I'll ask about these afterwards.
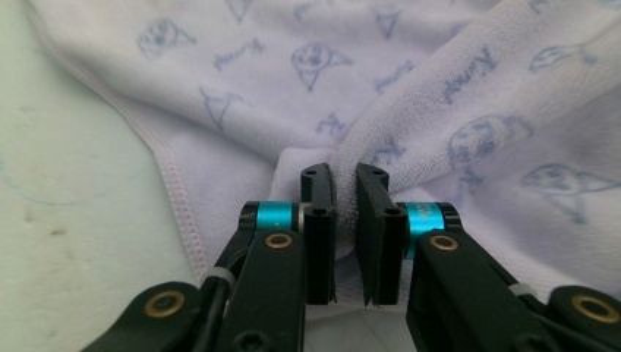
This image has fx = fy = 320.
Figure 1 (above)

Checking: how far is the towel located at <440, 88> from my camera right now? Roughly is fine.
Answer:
Close to 0.13 m.
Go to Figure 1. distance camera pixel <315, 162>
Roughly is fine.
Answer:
0.11 m or so.
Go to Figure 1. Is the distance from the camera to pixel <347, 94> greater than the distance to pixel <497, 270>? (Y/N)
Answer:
Y
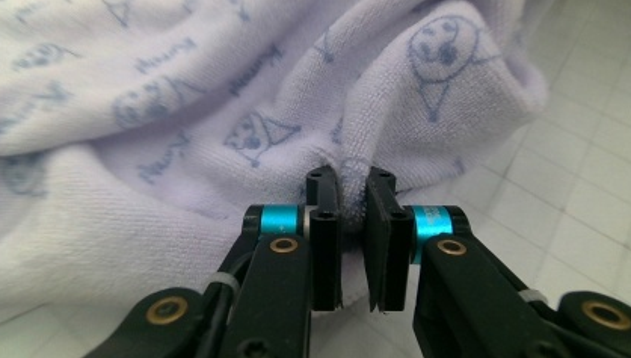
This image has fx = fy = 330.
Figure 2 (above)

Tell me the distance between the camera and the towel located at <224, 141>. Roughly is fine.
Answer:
The towel located at <224, 141> sits about 0.12 m away.
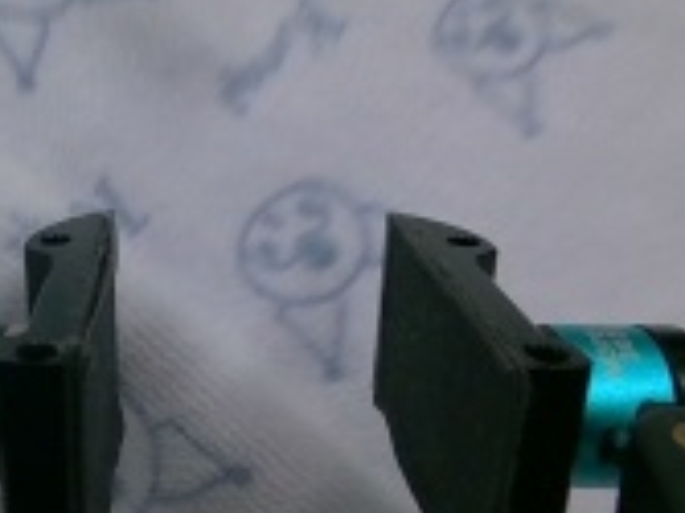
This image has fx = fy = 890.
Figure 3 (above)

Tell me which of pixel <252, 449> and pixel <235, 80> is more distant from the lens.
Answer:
Pixel <235, 80> is the more distant one.
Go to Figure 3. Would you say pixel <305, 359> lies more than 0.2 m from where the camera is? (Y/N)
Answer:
N
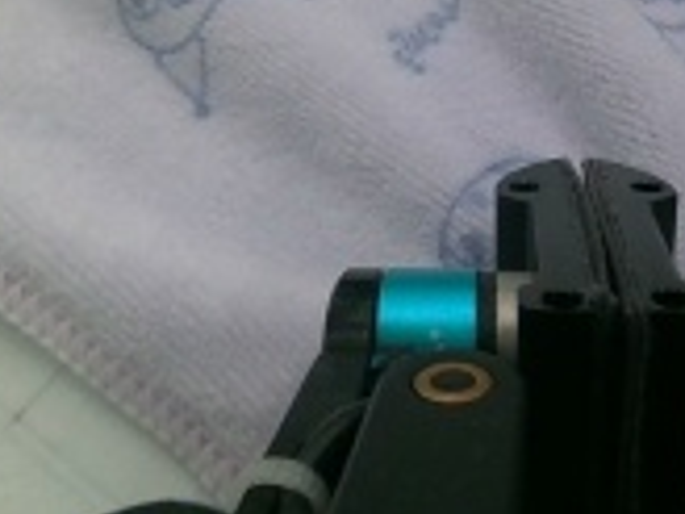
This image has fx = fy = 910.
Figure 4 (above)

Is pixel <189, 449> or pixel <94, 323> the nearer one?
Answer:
Pixel <189, 449> is nearer the lens.
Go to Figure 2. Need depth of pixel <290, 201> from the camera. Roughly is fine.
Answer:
The depth is 0.11 m.
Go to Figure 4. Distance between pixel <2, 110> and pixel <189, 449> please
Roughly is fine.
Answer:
Roughly 0.06 m in a straight line.
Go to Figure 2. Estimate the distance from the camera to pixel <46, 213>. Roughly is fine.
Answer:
Maybe 0.09 m.
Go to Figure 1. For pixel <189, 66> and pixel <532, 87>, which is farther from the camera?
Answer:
Probably pixel <189, 66>.
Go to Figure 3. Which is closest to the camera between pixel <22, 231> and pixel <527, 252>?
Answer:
pixel <22, 231>
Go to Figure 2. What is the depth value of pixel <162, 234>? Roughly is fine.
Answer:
0.09 m, roughly.
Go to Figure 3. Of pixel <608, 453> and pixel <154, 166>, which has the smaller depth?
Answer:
Pixel <608, 453>, I think.
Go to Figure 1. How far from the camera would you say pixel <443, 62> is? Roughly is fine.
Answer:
Roughly 0.13 m from the viewpoint.
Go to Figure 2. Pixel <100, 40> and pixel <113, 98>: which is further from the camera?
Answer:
I'd go with pixel <100, 40>.
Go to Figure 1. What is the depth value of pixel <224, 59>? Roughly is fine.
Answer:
0.16 m from the camera.
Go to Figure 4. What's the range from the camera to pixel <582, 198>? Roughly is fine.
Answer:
Approximately 0.10 m.
